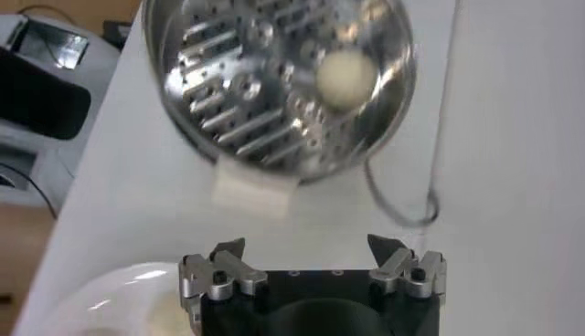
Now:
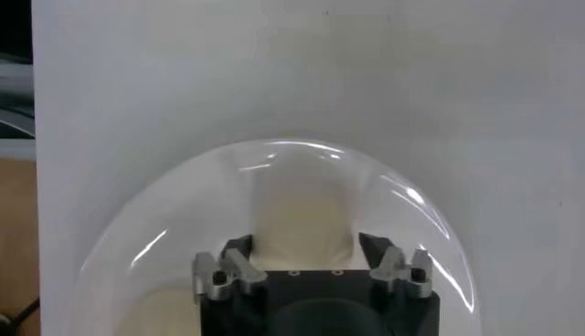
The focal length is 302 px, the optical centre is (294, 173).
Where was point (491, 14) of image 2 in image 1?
[306, 214]
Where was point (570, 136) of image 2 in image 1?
hidden
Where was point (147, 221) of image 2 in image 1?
[97, 289]
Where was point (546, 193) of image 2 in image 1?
hidden
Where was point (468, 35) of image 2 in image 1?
[293, 222]
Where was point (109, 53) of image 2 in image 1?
[106, 197]
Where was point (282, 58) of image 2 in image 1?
[194, 216]
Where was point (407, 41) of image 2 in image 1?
[260, 220]
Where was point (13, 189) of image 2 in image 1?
out of view
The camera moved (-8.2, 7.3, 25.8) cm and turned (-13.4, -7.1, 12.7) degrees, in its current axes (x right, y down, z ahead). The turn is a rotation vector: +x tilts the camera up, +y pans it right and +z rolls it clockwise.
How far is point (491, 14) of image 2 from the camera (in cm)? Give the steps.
Match in image 1: (306, 214)
Lens distortion: small
Without the rotation = (306, 214) rotated by (13.4, 7.1, -12.7) degrees = (345, 136)
Disparity in x = 345 − 491 = -146 px
Pixels from centre = 345 − 294 = 51 px
Depth = (focal length × move right − pixels from centre × move ahead) / disparity = (302 × (-8.2) − 51 × 25.8) / (-146) = (-2476.4 − 1315.8) / (-146) = -3792.2 / (-146) = 26.0 cm
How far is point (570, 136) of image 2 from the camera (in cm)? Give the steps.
Match in image 1: hidden, so can't triangulate
Estimated depth ≈ 26.7 cm
